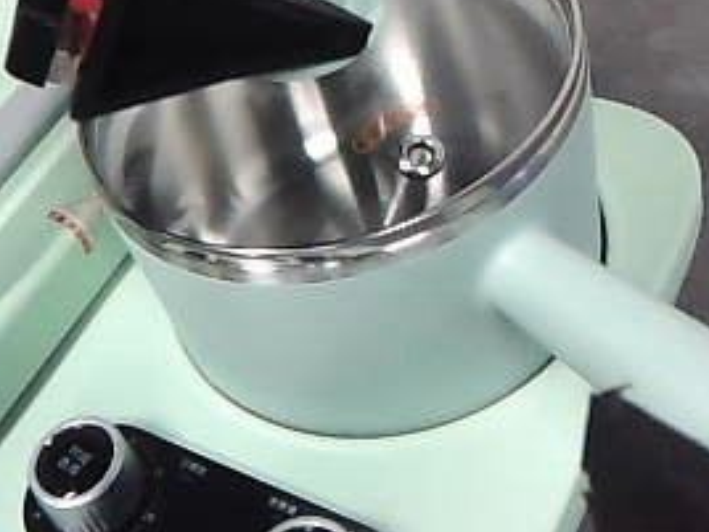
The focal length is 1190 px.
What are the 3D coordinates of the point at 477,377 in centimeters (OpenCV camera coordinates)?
(3.6, 3.2, 36.7)

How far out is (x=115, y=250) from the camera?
440 mm

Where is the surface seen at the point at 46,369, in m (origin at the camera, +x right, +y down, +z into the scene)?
(-0.111, 0.038, 0.425)

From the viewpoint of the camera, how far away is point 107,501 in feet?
1.207

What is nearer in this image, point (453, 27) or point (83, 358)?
point (453, 27)

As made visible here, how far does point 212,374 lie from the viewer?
391 millimetres

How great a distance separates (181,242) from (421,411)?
0.094 meters

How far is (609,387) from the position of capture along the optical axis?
1.040ft

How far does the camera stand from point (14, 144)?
0.405 metres

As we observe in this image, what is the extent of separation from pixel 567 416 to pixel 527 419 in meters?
0.011

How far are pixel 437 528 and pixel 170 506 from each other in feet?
0.270

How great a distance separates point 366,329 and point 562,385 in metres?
0.075

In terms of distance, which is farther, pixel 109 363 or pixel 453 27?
pixel 109 363

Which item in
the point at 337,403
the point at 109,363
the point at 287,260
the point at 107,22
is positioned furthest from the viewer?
the point at 109,363

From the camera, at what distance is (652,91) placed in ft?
1.735

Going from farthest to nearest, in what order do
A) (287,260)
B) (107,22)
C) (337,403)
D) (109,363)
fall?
(109,363), (337,403), (287,260), (107,22)

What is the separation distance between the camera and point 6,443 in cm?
40.8

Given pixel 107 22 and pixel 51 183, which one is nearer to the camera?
pixel 107 22

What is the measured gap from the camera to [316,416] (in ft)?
1.238

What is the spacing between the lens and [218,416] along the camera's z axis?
39.8cm

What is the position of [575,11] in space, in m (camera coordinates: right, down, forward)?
(0.062, -0.073, 0.346)

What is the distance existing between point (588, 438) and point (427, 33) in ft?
0.888

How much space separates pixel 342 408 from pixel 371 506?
0.029m
